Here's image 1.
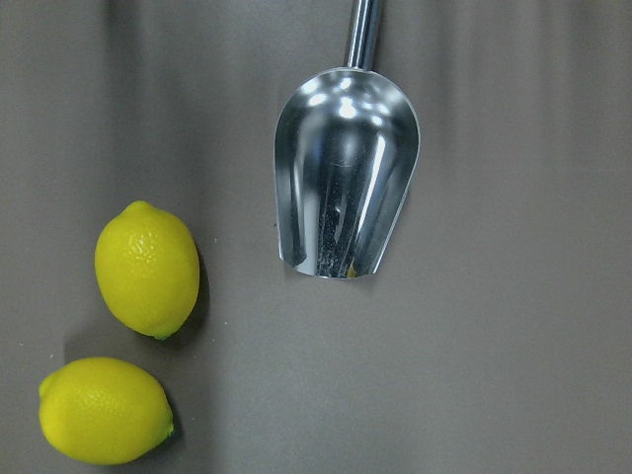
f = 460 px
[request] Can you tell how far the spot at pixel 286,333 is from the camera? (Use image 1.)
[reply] 35.0 centimeters
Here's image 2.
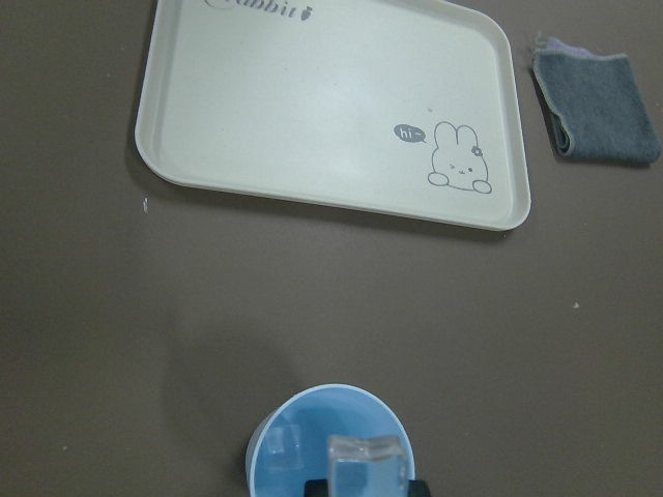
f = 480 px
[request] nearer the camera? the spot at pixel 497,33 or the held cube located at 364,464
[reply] the held cube located at 364,464
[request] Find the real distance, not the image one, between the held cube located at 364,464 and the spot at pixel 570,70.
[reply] 44.7 centimeters
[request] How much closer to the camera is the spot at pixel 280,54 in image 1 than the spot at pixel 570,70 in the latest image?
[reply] 13.6 centimeters
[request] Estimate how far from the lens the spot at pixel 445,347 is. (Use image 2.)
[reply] 34.5 centimeters
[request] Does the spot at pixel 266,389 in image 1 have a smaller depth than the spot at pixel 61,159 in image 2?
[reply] nope
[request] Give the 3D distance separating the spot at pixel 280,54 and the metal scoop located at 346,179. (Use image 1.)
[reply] 10.7 centimeters
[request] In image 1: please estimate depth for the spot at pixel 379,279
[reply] 34.9 centimeters
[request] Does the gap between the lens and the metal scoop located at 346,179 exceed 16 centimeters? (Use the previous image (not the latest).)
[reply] yep
